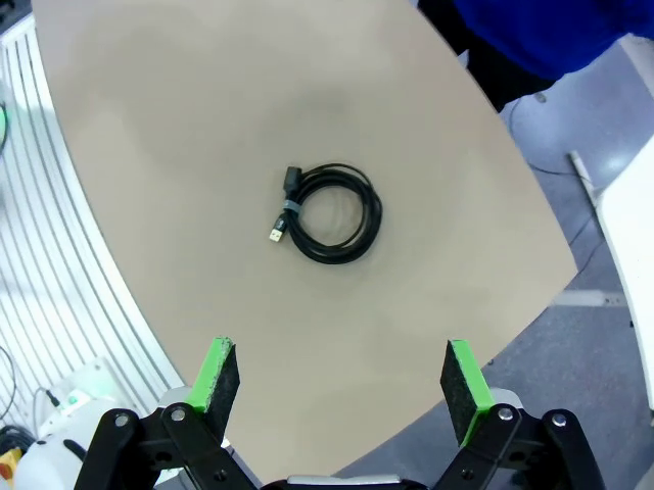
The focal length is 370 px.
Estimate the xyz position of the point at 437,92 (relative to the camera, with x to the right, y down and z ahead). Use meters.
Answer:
(0.171, -0.250, 0.521)

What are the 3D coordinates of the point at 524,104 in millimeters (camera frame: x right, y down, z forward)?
(1034, -782, 1646)

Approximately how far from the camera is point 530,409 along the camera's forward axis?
1489 millimetres

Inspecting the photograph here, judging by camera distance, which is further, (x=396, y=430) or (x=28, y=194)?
(x=28, y=194)

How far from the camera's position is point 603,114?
1.778m

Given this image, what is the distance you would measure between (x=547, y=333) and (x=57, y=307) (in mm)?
1860

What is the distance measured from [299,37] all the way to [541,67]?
478 mm

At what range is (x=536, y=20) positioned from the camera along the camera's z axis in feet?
1.537

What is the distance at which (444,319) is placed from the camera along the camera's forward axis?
48.6cm

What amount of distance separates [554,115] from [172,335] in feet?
6.903

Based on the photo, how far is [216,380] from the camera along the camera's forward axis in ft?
0.362

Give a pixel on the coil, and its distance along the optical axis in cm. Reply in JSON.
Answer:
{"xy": [329, 213], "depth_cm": 47.1}

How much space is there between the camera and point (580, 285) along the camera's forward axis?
1.609 m

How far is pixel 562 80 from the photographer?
173.8 cm

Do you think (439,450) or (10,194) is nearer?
(10,194)

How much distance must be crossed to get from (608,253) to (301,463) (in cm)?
204.7

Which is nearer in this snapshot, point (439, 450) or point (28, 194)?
point (28, 194)

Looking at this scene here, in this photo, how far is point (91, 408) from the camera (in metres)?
0.471
